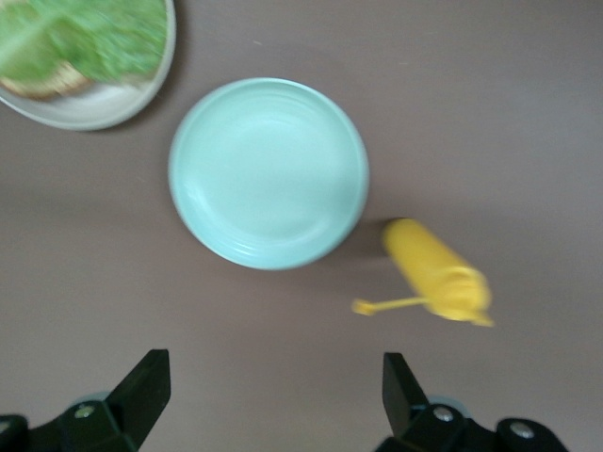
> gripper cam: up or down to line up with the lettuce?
Up
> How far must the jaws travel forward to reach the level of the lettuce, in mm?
180 mm
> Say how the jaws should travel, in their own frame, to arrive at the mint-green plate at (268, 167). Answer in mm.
Left by 24 mm, up by 98 mm, forward by 242 mm
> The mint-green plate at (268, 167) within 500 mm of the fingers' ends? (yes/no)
Yes
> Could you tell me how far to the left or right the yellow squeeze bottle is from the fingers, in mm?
Right by 130 mm
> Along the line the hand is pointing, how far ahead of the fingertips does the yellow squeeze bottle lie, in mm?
122 mm
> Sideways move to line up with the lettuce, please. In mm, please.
Left by 157 mm
